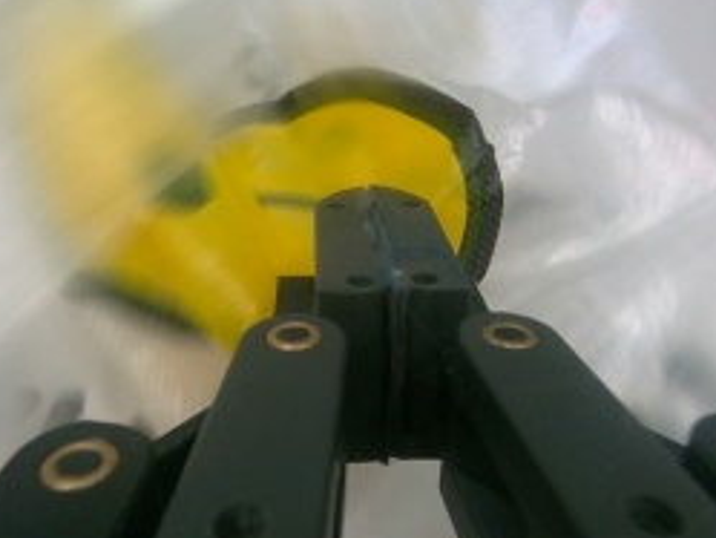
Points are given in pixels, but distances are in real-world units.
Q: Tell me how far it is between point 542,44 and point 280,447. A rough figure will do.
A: 7 inches
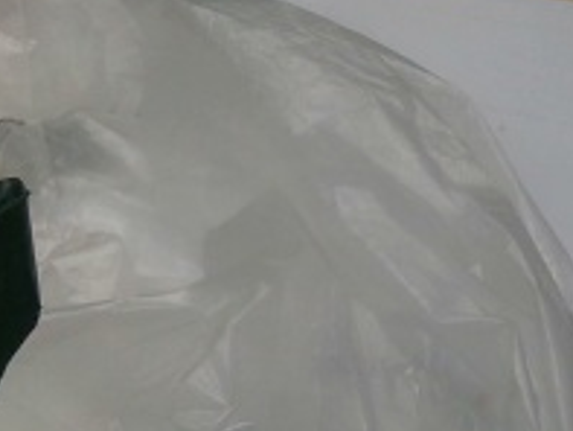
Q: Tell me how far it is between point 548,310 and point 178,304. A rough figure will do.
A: 5 inches
